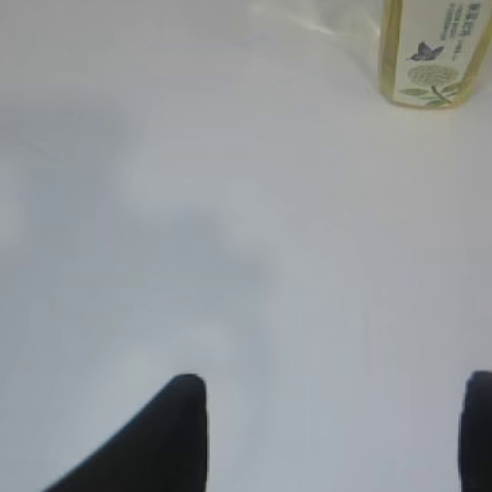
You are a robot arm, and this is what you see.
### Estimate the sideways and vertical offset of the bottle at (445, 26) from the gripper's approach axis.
0.059 metres to the right, 0.056 metres up

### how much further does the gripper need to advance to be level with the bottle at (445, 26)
0.251 metres

